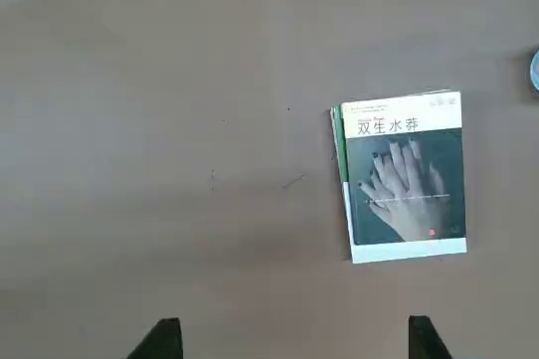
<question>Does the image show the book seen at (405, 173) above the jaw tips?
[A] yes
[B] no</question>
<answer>A</answer>
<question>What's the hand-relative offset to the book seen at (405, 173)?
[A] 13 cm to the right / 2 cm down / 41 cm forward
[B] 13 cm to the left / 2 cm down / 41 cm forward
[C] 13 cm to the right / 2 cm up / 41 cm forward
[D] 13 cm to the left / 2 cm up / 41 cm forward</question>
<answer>C</answer>
